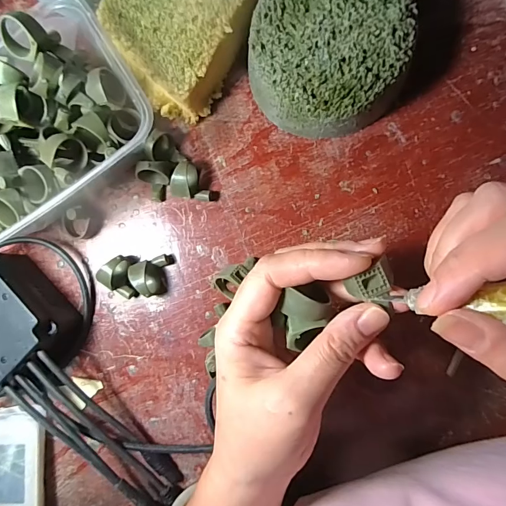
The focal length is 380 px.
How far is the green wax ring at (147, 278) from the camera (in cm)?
27.9
